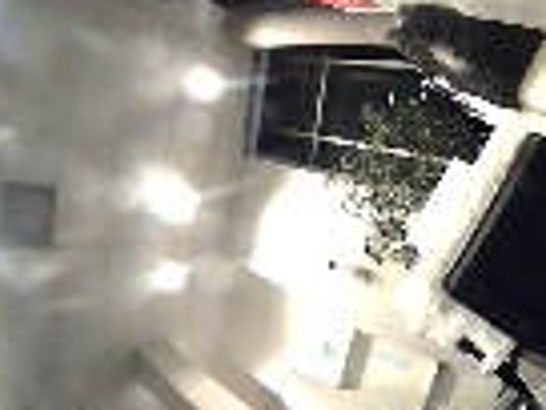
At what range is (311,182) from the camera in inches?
151.31

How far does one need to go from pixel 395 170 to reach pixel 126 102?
9.238ft

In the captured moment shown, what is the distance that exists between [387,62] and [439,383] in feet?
12.405

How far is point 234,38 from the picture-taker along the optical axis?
354.9cm

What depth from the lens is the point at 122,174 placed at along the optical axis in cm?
341.2

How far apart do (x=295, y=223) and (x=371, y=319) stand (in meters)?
1.473

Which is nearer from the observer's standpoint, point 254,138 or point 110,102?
point 110,102

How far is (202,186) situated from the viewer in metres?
4.168

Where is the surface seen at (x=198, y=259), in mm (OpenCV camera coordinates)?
(-1030, 735, 4387)

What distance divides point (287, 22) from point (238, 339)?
13.748 feet

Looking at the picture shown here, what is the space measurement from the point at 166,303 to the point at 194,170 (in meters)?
1.774

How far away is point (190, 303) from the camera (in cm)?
444.3

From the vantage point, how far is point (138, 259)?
378.5 centimetres

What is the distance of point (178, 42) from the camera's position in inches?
131.53

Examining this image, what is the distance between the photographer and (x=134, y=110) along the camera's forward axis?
10.814 ft

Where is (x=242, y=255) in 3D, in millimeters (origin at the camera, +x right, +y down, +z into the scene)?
(-429, 689, 4429)

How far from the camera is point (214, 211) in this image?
440.2cm

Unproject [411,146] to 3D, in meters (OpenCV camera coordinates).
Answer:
(0.981, -0.420, 2.055)

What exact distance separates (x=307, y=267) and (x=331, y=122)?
5.974 feet

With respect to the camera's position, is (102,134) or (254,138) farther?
(254,138)
